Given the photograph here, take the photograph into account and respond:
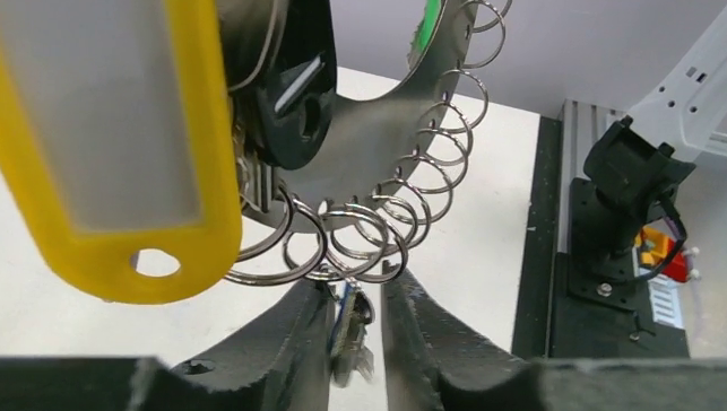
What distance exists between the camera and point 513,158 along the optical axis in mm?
669

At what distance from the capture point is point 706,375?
0.107 feet

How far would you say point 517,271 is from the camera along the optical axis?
0.523 meters

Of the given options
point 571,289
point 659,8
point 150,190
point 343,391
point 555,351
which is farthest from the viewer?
point 659,8

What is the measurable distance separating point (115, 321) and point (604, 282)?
48.5cm

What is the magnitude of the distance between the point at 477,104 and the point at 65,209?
744mm

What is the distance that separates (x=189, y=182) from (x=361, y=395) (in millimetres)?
385

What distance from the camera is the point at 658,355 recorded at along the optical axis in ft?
1.502

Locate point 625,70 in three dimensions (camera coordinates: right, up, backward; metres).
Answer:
(0.403, 0.207, -0.750)

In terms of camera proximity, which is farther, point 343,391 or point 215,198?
point 343,391

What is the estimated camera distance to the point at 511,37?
0.755 metres

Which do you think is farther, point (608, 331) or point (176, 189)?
point (608, 331)

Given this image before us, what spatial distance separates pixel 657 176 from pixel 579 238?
0.122 meters

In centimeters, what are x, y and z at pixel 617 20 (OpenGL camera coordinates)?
(36.7, 26.7, -70.5)

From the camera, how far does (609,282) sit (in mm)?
512

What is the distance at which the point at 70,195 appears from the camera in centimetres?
6.2

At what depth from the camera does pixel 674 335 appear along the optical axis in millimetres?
476

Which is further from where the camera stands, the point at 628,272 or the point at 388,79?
the point at 388,79

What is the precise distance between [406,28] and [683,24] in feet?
1.298

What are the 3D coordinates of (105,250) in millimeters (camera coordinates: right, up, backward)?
(-35, -6, -67)

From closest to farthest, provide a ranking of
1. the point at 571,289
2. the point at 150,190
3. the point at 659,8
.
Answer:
the point at 150,190 < the point at 571,289 < the point at 659,8

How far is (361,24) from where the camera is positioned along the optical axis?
0.796 metres

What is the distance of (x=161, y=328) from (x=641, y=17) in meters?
0.737
